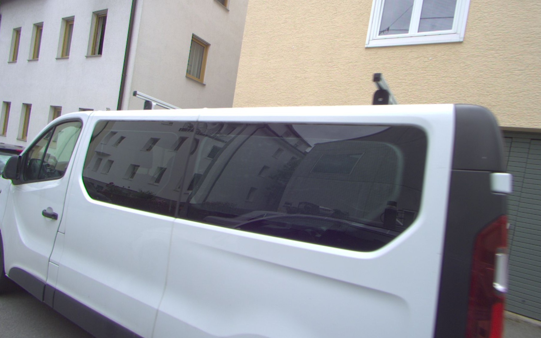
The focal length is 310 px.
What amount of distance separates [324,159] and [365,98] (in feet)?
1.06

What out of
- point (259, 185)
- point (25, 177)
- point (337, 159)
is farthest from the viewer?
point (25, 177)

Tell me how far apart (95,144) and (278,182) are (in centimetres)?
173

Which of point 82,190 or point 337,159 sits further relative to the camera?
point 82,190

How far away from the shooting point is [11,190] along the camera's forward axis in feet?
10.3

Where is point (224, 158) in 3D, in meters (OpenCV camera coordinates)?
(-0.25, -0.05, 1.73)

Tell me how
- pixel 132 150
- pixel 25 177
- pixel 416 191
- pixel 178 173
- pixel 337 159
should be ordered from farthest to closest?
pixel 25 177 → pixel 132 150 → pixel 178 173 → pixel 337 159 → pixel 416 191

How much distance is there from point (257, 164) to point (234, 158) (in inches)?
6.6

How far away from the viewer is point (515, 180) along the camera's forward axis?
1015mm

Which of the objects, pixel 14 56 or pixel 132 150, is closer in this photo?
pixel 132 150

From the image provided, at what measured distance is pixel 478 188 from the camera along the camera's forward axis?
1.08 metres

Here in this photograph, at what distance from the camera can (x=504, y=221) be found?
104 centimetres

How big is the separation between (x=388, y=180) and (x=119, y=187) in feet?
6.41

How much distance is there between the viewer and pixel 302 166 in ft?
4.86

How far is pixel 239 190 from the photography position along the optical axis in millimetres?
1650

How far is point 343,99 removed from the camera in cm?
132

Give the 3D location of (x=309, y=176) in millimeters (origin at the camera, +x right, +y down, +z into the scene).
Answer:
(182, 35, 1442)

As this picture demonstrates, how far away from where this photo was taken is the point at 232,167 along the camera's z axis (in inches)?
66.0

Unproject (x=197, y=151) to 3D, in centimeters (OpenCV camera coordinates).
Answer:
(-44, -10, 191)

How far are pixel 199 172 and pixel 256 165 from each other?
0.33 meters

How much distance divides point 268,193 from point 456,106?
866mm

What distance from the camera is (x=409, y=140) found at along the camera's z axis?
50.4 inches

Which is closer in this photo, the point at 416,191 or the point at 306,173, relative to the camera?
the point at 416,191
